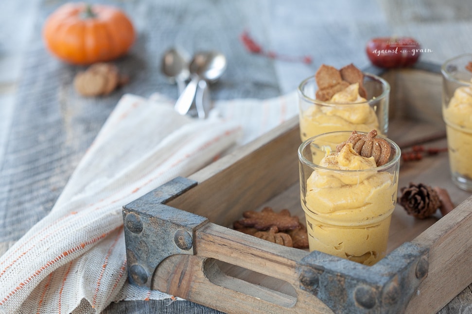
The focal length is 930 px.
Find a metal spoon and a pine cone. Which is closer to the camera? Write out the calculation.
Metal spoon: at (198, 74), depth: about 106.1 cm
Pine cone: at (419, 200), depth: about 71.6 cm
Compare the depths: 71.6 < 106.1
Answer: pine cone
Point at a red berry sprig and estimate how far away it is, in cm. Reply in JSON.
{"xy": [421, 152], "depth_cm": 83.1}
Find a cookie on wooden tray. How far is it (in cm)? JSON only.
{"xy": [269, 219], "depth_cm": 71.5}
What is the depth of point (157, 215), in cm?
63.4
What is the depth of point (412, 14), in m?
1.26
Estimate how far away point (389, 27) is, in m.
1.21
